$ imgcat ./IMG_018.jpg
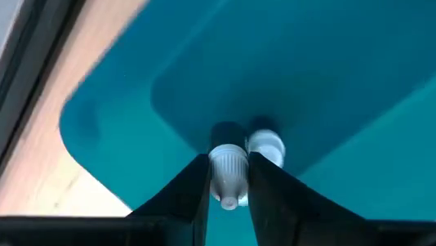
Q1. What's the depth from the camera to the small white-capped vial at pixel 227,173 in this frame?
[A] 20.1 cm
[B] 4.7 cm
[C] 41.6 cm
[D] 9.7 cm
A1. [D] 9.7 cm

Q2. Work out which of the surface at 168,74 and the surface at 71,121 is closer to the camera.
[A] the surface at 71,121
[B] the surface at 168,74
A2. [A] the surface at 71,121

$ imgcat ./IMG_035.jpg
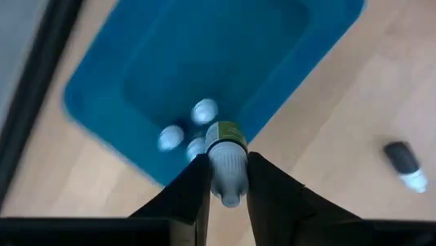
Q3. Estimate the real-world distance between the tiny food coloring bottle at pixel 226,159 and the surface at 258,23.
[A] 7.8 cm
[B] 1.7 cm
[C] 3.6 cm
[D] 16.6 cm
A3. [D] 16.6 cm

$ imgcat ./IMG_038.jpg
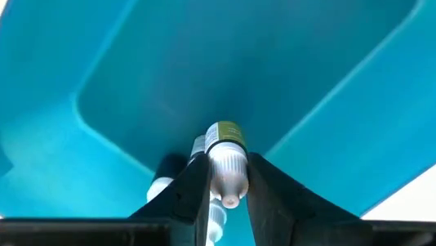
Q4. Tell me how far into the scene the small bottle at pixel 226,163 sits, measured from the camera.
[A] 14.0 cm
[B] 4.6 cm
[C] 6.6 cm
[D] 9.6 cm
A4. [D] 9.6 cm

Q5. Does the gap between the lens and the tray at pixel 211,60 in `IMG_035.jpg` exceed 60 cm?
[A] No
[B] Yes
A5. [A] No

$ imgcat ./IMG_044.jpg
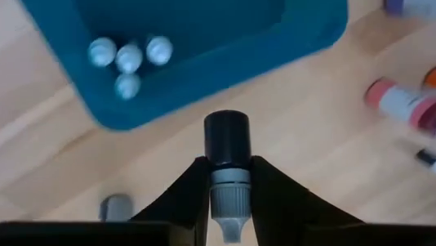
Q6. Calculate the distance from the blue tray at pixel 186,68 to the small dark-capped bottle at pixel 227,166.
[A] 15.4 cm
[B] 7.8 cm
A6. [A] 15.4 cm

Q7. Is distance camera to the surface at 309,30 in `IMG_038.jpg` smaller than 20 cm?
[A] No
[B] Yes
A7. [B] Yes

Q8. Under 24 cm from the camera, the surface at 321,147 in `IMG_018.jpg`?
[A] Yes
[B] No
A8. [A] Yes

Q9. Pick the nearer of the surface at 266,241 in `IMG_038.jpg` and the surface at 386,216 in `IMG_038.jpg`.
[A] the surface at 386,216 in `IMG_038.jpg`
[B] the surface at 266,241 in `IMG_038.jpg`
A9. [B] the surface at 266,241 in `IMG_038.jpg`

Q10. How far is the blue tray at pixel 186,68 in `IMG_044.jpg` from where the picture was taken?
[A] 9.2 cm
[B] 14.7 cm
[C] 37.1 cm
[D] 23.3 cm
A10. [D] 23.3 cm

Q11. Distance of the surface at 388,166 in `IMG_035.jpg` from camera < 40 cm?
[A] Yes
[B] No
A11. [A] Yes

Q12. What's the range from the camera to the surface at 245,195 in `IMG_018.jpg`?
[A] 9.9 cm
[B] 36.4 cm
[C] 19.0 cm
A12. [A] 9.9 cm

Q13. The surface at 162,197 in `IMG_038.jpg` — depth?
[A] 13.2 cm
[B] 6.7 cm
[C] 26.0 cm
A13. [B] 6.7 cm

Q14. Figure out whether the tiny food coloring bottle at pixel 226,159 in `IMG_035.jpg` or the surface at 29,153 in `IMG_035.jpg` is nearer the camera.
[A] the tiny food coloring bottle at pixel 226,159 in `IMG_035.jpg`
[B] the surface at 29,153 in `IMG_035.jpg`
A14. [A] the tiny food coloring bottle at pixel 226,159 in `IMG_035.jpg`

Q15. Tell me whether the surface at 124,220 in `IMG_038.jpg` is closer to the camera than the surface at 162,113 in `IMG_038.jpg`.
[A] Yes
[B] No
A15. [A] Yes

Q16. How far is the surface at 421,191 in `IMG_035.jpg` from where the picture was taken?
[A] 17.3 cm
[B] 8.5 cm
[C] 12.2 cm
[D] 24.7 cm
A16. [D] 24.7 cm

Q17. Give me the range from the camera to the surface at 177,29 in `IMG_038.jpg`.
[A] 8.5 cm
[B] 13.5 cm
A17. [B] 13.5 cm

